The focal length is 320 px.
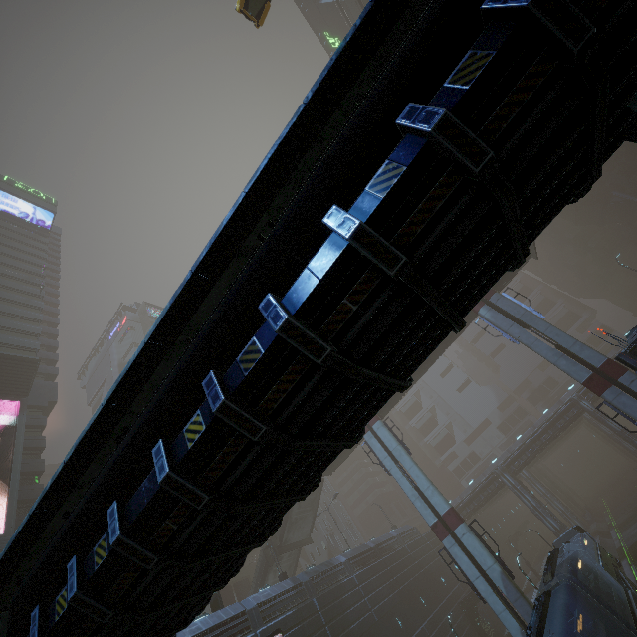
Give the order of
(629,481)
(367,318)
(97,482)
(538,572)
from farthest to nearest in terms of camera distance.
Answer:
(629,481)
(538,572)
(97,482)
(367,318)

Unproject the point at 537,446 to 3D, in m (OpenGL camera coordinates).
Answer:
(28.49, -16.60, -41.34)

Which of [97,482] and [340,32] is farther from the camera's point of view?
[340,32]

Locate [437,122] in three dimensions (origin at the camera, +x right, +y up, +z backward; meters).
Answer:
(1.19, 1.96, -3.20)

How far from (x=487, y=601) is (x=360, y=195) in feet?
87.6

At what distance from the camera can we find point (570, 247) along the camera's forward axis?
211ft

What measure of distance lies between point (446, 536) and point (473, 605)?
75.2 feet

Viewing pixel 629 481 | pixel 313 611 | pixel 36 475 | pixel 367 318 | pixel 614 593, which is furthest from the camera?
pixel 629 481

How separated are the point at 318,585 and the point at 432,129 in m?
34.2

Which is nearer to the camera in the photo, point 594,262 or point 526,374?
point 594,262

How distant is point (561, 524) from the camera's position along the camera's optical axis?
39531 millimetres

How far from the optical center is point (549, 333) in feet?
71.4

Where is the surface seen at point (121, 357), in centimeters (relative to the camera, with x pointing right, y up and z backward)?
(-4309, -862, -6981)

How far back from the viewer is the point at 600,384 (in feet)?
63.6

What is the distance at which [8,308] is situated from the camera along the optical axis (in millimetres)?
39719

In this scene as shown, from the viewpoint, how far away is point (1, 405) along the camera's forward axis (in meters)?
47.7

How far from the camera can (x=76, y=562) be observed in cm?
501

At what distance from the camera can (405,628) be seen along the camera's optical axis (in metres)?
28.9

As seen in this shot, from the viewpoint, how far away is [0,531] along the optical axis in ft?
89.4

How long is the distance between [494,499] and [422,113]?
67.8 metres

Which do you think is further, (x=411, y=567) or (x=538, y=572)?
(x=538, y=572)

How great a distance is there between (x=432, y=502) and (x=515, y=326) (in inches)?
553

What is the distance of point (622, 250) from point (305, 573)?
72.4 metres
